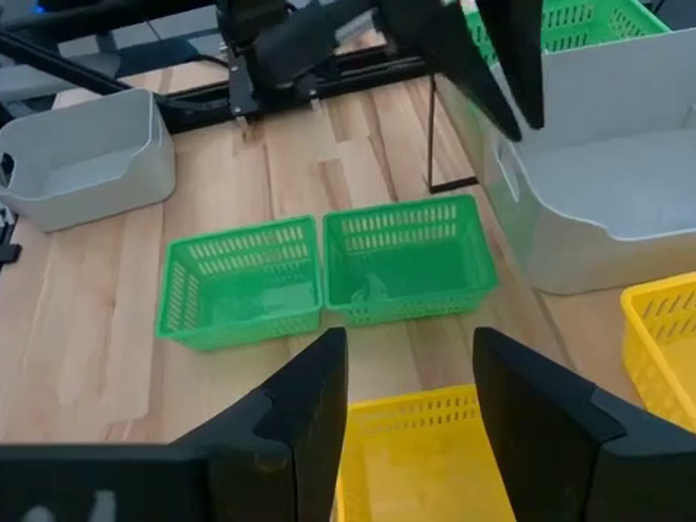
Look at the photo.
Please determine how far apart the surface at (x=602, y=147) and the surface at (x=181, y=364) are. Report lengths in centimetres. approx. 42.4 centimetres
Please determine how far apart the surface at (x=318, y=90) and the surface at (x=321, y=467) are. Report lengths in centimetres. approx. 66.4 centimetres
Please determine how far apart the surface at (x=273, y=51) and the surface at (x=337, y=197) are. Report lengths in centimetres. approx. 36.7 centimetres
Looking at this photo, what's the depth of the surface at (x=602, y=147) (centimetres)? approx. 35.9 centimetres
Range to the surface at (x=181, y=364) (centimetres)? approx. 46.6 centimetres
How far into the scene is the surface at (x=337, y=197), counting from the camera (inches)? approx. 22.4 inches
